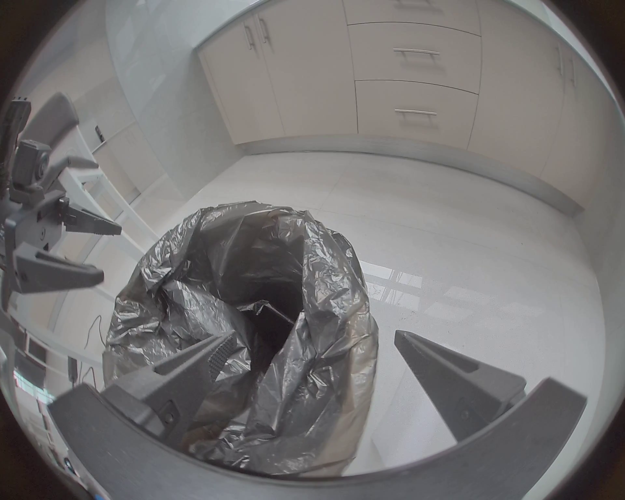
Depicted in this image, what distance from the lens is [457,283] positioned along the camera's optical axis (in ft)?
0.961

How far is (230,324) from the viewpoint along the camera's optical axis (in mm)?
137

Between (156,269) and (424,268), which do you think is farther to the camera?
(424,268)

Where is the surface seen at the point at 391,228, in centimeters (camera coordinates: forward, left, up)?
(41.7, -21.0, 5.7)

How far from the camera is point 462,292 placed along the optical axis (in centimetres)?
27.9

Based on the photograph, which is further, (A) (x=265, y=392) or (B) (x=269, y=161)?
(B) (x=269, y=161)

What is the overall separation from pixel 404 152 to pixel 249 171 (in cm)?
77.7

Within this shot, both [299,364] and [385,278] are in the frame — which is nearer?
[299,364]

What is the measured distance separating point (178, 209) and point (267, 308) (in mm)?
953

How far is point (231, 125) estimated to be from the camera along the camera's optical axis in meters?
0.811

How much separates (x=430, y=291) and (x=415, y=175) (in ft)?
1.546

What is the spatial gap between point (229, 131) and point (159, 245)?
1.083 m

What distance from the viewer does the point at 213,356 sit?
6.3 cm

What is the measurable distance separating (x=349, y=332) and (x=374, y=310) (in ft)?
0.891

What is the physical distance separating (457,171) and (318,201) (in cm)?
62.8

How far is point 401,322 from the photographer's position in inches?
10.93

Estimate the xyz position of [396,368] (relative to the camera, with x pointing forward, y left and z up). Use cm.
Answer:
(23.2, -14.4, -20.0)

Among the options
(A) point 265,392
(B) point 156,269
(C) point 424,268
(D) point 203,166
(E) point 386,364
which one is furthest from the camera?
(D) point 203,166

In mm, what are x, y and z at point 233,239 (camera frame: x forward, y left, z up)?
(132, 65, 9)

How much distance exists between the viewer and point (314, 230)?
0.354ft

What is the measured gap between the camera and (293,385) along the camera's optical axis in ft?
0.226

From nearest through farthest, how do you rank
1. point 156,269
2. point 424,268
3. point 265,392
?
1. point 265,392
2. point 156,269
3. point 424,268

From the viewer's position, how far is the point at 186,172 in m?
0.726
